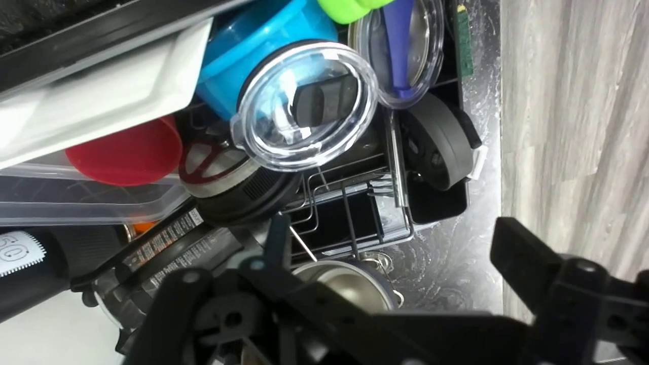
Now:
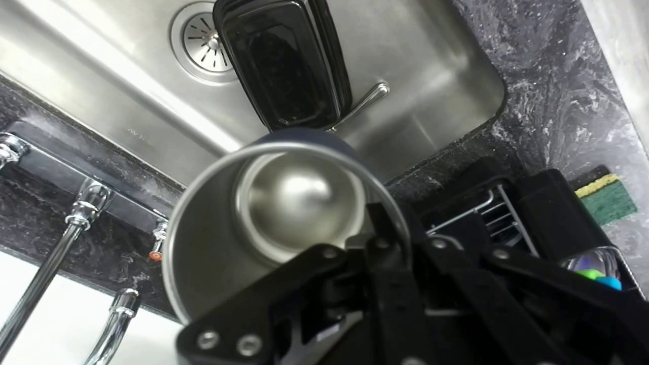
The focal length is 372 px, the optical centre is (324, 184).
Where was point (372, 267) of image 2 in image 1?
on the gripper
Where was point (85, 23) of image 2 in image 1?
out of view
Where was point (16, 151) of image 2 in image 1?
out of view
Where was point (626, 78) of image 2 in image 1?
out of view
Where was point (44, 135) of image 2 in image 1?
out of view
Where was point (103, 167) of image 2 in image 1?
out of view
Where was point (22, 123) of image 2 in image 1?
out of view
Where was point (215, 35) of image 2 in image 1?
out of view
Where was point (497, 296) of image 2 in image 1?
on the gripper
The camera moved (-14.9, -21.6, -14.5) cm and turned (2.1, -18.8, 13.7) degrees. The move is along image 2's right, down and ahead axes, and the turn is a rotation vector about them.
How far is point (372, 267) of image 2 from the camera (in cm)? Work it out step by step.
Match in image 1: it moves with the camera, so can't triangulate
Depth ~ 10.8 cm
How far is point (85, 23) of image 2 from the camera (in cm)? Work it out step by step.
Match in image 1: out of view, so can't triangulate
Depth ~ 49.1 cm
